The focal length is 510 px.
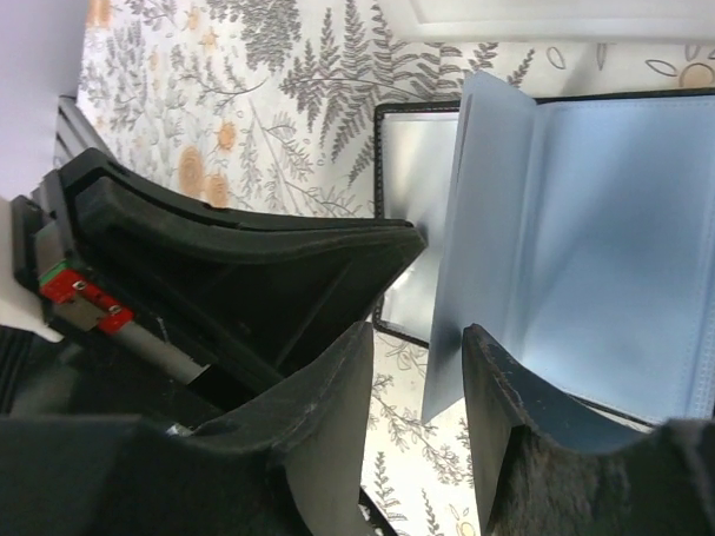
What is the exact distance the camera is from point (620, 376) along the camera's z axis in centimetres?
15.4

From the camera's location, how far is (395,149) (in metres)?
0.23

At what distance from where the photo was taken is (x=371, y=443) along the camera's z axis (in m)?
0.26

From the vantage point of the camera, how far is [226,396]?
0.17 metres

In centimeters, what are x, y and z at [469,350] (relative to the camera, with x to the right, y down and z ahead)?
(2.8, 2.0, 12.4)

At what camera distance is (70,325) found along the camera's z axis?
12.7 centimetres

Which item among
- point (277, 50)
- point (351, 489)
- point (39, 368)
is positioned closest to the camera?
point (351, 489)

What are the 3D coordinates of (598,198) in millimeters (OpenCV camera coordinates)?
(78, -23, 157)

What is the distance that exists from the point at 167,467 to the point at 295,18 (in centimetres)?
28.3

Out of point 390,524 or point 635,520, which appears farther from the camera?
point 390,524

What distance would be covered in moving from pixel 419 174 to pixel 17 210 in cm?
14.1

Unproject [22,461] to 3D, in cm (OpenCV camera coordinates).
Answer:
(-2.1, 1.2, 3.5)

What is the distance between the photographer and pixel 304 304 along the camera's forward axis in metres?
0.19

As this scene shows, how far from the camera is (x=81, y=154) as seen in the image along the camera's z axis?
0.16 meters

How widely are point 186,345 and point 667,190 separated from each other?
0.15m

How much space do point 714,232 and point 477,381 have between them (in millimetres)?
87

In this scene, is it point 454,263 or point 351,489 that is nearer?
point 351,489

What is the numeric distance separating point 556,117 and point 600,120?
1.5 centimetres

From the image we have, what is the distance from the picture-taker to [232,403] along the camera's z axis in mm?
169

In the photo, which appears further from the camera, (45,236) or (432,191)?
(432,191)

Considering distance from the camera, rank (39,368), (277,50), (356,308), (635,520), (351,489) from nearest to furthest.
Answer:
1. (635,520)
2. (351,489)
3. (39,368)
4. (356,308)
5. (277,50)

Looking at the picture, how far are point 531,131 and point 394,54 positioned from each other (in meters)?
0.10

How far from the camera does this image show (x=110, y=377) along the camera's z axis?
0.458 ft
